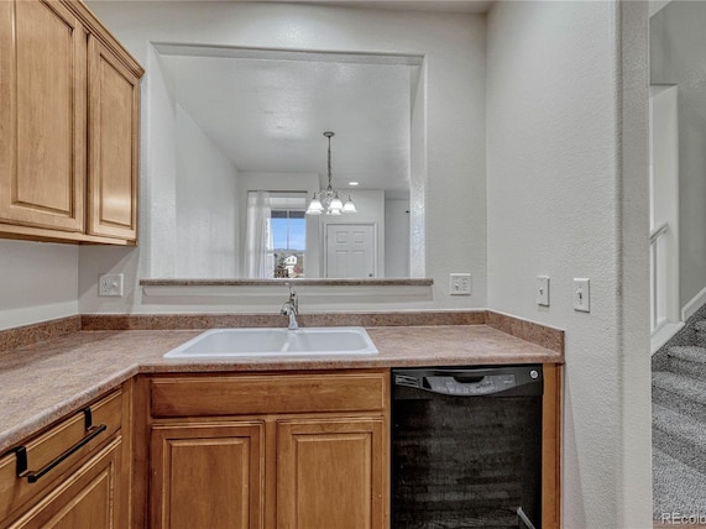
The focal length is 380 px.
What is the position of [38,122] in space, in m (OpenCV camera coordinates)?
(-1.00, -0.45, 1.19)

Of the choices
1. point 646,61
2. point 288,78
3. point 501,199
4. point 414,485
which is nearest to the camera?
point 646,61

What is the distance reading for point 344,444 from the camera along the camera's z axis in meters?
1.32

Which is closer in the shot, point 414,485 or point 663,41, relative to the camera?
point 414,485

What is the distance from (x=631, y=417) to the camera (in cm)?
113

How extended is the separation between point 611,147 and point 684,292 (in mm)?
2526

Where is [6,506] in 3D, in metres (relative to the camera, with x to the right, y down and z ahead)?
(-0.70, 0.49, 0.75)

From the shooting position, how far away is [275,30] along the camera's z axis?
1942mm

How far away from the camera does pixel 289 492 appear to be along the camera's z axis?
129 cm

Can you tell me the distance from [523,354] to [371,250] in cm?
552

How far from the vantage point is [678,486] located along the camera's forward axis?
5.89 ft

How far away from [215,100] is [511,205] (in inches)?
97.0

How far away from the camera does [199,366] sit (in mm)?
1283

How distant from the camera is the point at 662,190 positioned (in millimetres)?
3022

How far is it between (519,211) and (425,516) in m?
1.27

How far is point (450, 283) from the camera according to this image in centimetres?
202

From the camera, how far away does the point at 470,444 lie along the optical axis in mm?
1368

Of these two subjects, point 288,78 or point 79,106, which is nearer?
point 79,106

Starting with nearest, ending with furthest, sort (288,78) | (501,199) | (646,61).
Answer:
(646,61) < (501,199) < (288,78)

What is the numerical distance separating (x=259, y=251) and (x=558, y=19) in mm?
4800

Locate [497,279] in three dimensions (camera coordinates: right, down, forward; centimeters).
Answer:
(72, 8, 192)

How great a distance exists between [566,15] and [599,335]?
1.11 metres
